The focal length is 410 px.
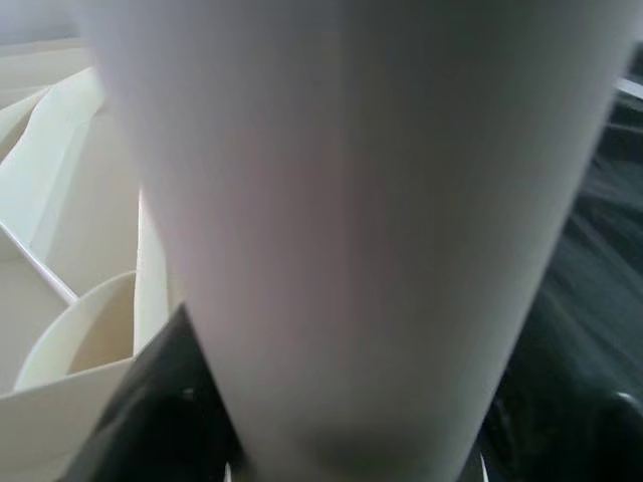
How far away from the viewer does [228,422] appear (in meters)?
0.061

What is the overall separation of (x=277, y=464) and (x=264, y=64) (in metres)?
0.056

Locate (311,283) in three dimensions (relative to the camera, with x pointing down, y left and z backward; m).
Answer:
(0.006, 0.001, -0.054)

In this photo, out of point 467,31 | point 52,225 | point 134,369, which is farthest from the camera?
point 52,225

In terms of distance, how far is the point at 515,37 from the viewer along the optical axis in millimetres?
42

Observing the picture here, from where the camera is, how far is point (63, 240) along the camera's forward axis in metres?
0.203

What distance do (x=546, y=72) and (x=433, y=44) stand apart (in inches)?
0.62

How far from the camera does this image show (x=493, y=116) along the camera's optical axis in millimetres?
45

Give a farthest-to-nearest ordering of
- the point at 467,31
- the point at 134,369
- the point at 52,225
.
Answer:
the point at 52,225 > the point at 134,369 > the point at 467,31

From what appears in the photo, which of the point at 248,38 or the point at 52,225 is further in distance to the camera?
the point at 52,225

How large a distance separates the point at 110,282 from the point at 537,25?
0.149 meters

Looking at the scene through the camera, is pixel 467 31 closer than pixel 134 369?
Yes

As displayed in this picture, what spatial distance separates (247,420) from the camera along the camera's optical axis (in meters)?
0.060

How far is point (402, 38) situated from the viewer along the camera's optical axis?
0.132ft

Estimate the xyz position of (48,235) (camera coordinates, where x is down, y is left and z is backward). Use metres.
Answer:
(0.000, 0.141, -0.208)

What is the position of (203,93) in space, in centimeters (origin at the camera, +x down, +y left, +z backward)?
(-1.6, 1.4, -4.7)

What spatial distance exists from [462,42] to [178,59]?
0.103ft

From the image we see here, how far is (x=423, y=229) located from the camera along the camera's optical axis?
0.162 ft

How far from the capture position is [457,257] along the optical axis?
52 millimetres

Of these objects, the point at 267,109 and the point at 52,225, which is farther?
the point at 52,225

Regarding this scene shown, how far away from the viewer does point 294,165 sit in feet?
0.154

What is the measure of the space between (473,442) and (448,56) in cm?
5.6
